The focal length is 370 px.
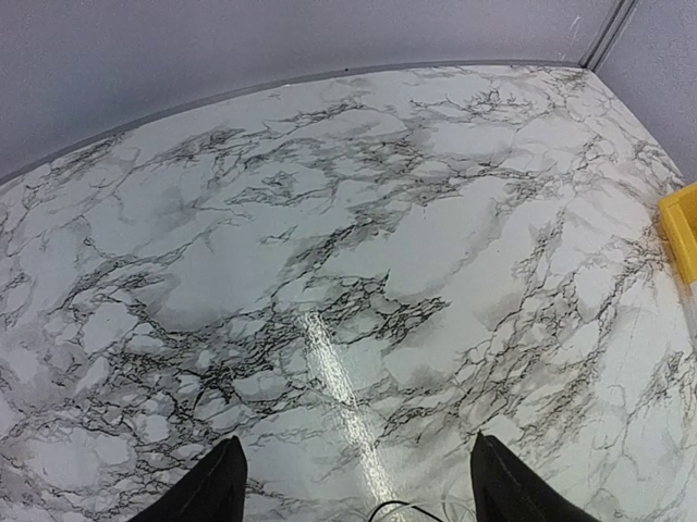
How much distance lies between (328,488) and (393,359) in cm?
11.0

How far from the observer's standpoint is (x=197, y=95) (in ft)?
1.300

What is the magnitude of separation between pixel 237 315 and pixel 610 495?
0.364 m

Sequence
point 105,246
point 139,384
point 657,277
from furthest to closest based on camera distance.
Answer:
point 657,277
point 105,246
point 139,384

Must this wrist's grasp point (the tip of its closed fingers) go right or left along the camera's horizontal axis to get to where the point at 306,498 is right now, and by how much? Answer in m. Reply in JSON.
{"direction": "left", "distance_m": 0.035}

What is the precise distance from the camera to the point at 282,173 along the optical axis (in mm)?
347

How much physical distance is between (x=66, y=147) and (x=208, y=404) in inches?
14.60

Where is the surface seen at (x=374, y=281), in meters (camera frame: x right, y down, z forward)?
(0.016, 0.010, 0.304)

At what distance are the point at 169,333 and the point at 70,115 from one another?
0.316 m

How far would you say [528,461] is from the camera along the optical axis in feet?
0.803

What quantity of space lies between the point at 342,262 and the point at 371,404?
0.389 ft

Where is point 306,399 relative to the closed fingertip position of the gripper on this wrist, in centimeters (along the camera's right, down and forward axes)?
(-3.7, 4.3, 16.3)

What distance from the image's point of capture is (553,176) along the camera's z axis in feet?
1.276

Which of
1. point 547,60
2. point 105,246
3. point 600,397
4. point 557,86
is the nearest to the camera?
point 600,397

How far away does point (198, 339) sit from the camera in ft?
0.876

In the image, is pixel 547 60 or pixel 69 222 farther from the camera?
pixel 547 60

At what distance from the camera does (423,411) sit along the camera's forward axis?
25.9 cm

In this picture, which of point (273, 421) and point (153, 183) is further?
point (153, 183)

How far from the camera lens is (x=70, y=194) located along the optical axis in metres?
0.316

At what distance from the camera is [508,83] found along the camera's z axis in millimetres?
474

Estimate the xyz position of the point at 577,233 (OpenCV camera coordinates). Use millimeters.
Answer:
(245, -39, 353)

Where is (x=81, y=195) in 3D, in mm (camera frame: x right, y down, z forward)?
(-296, -79, 316)

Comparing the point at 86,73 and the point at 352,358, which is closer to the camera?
the point at 352,358

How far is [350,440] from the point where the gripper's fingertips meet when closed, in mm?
168

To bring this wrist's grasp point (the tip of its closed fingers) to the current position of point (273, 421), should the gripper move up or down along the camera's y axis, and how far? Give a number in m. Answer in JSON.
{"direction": "down", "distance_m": 0.057}

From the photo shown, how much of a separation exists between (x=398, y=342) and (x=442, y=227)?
0.392 feet

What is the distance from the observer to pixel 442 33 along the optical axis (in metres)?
0.451
